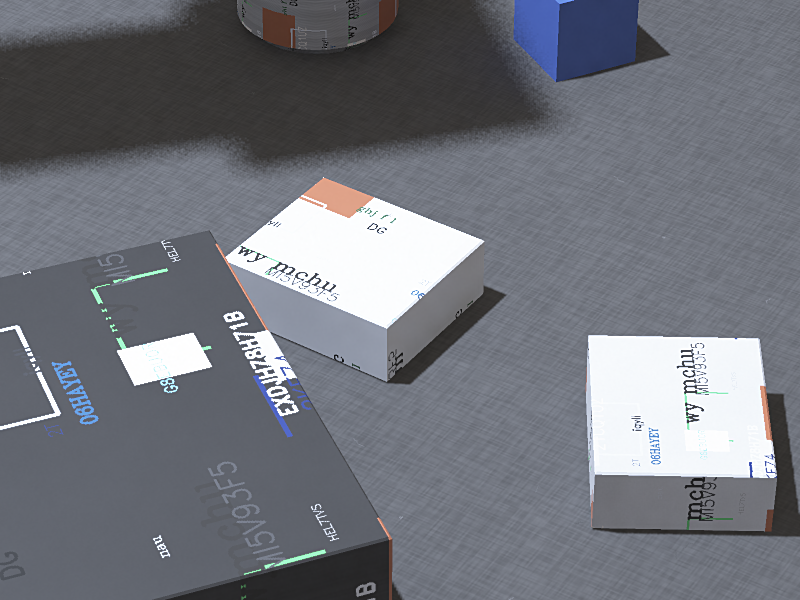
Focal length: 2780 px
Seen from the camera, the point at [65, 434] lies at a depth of 1.020 m.
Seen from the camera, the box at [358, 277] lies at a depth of 1.153 m.
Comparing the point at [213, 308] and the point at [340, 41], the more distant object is the point at [340, 41].
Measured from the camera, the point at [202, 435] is 1.019 m away.
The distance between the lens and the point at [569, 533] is 1.071 m.
